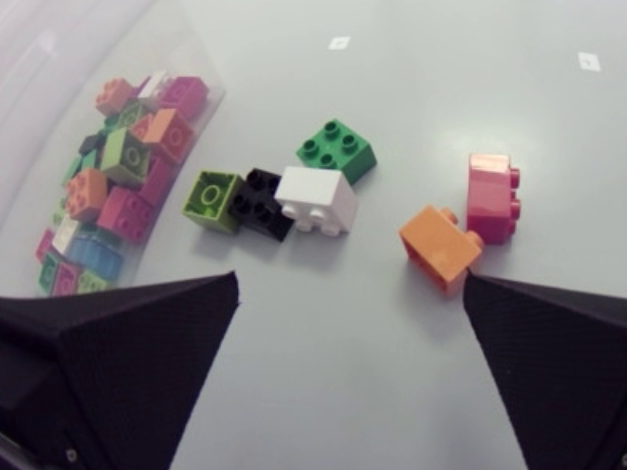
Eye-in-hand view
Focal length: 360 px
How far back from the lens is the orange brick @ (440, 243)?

140 millimetres.

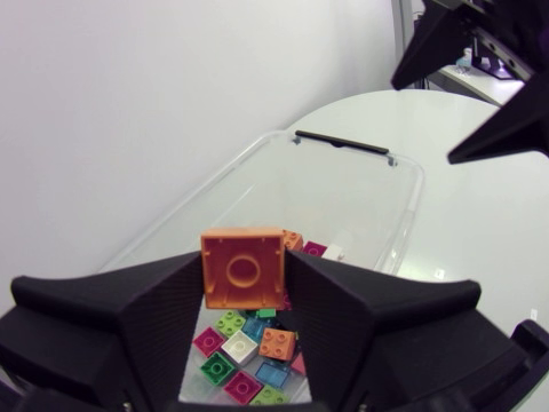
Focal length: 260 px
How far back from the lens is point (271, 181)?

308 millimetres.

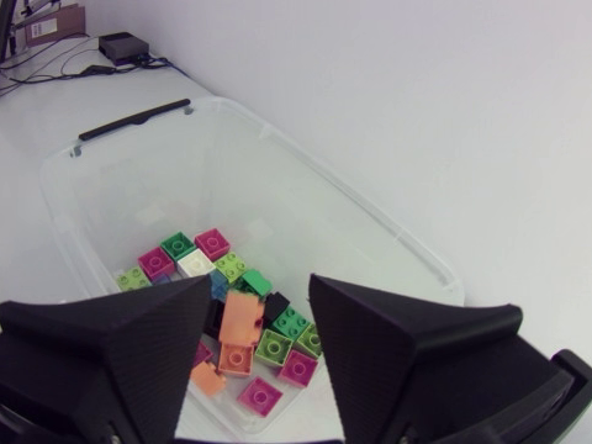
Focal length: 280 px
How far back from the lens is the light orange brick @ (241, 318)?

264 millimetres.

